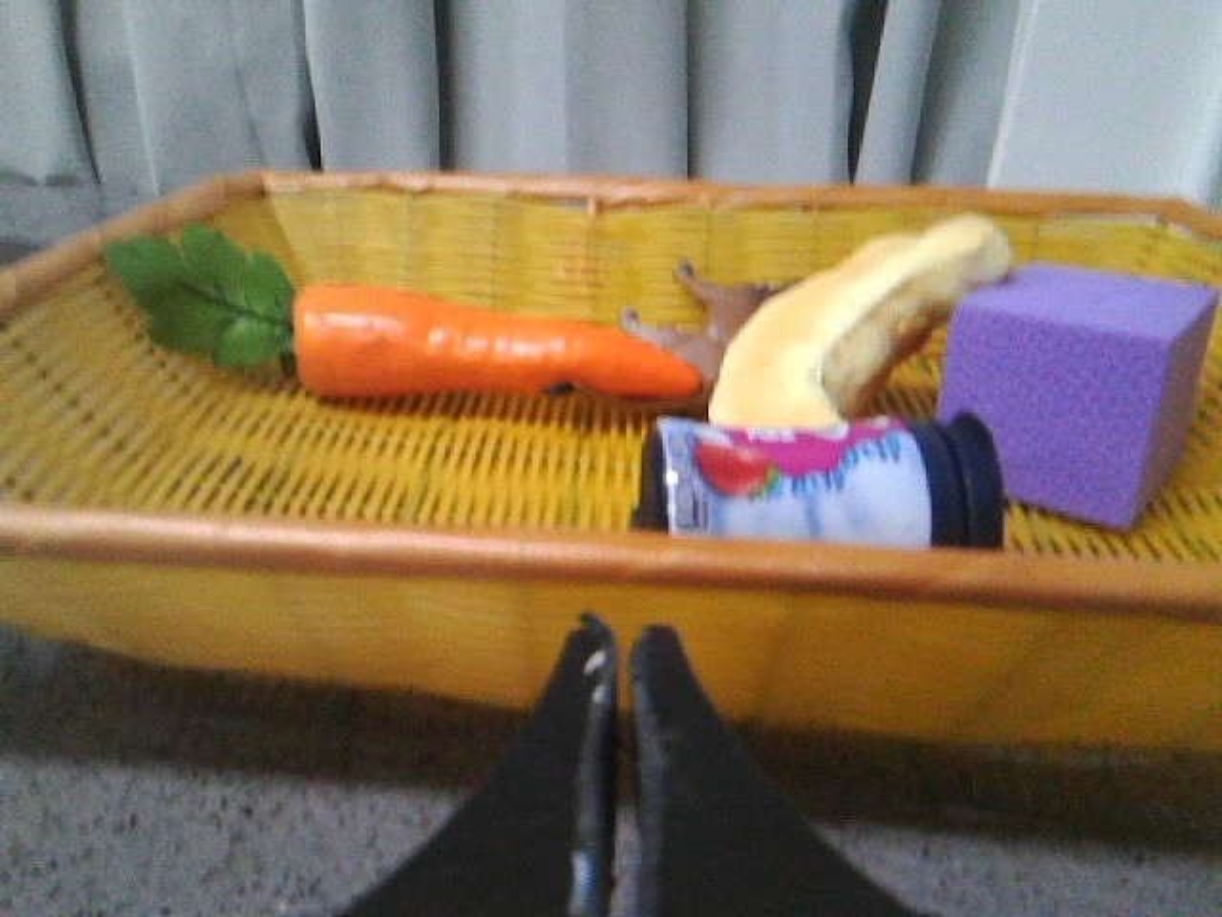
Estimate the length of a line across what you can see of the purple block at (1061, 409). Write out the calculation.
Real size ≈ 8.0 cm
Opposite edges: (1040, 505), (1092, 270)
Size in pixels = √((1092 − 1040)² + (505 − 270)²) = 241 px
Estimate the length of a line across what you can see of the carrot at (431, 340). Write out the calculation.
Real size ≈ 12.0 cm
Opposite edges: (294, 340), (644, 340)
Size in pixels = 644 − 294 = 350 px
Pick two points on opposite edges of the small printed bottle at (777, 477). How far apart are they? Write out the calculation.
Real size ≈ 8.4 cm
Opposite edges: (643, 475), (1002, 481)
Size in pixels = √((1002 − 643)² + (481 − 475)²) = 359 px
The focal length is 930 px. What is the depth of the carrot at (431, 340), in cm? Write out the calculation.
Depth = focal length × real size / size in pixels = 930 × 12.0 / 350 = 31.9 cm
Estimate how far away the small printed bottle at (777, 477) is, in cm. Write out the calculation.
Depth = focal length × real size / size in pixels = 930 × 8.4 / 359 = 21.8 cm
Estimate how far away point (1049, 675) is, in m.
0.17
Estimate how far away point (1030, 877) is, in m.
0.18
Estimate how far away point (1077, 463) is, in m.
0.27
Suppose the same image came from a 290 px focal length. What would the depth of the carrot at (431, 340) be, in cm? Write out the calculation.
Depth = focal length × real size / size in pixels = 290 × 12.0 / 350 = 9.9 cm
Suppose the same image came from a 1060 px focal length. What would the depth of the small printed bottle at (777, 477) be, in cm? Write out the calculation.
Depth = focal length × real size / size in pixels = 1060 × 8.4 / 359 = 24.8 cm
